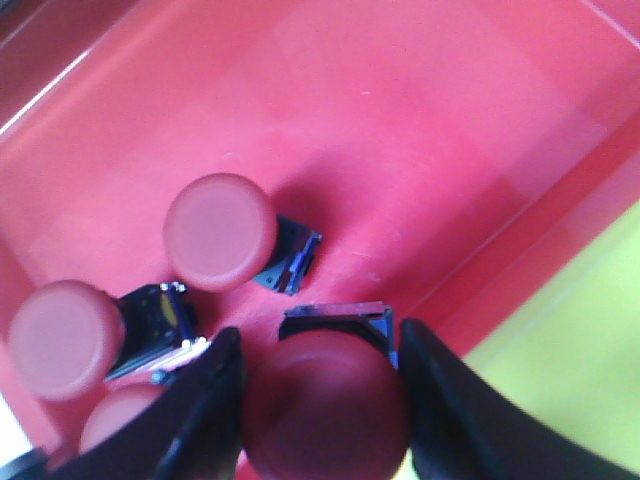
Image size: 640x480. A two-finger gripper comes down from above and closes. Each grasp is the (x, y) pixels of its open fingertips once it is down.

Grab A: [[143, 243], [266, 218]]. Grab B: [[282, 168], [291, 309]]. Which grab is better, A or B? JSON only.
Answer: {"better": "B", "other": "finger_hits_object"}

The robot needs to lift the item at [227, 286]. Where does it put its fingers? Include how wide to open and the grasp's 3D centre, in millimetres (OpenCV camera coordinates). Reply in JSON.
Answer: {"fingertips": [[208, 317], [279, 169]], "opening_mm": 62, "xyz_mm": [-30, 5, 185]}

